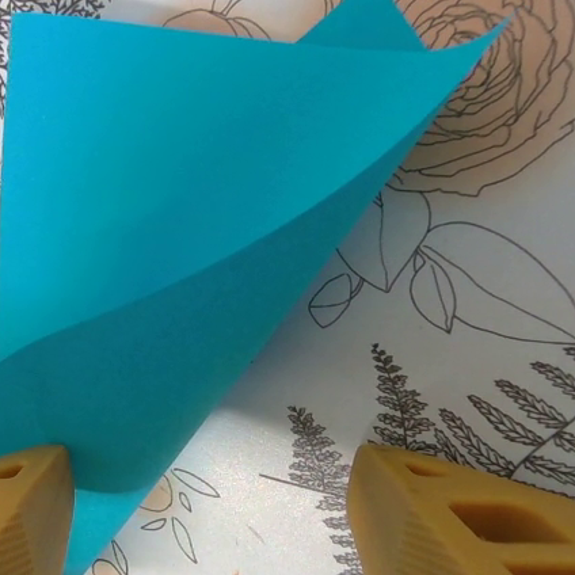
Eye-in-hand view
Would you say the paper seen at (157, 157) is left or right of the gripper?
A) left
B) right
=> A) left
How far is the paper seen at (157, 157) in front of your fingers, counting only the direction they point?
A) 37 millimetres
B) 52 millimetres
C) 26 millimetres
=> C) 26 millimetres
